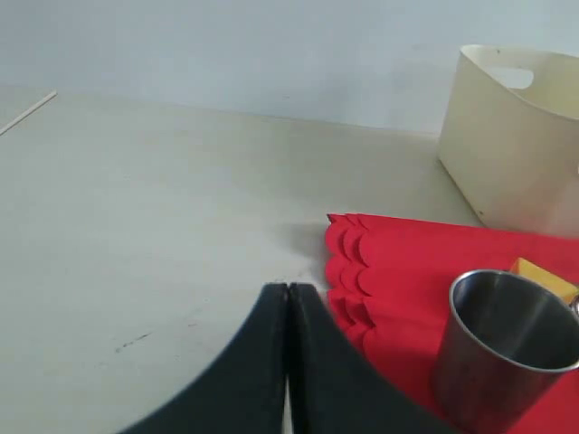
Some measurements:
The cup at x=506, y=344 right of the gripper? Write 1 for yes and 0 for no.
1

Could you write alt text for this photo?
A pale tabletop with a red scalloped-edge mat, a metal cup, and a cream-colored bin on the right side.

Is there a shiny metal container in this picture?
Yes, there is a shiny metal container at the lower right.

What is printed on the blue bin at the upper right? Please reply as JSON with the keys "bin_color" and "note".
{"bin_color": "cream", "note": "The bin at the upper right is cream, not blue, and no printing can be seen on it."}

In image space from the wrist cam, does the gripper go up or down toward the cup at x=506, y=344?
Down.

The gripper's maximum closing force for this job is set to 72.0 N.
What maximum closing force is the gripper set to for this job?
72.0 N

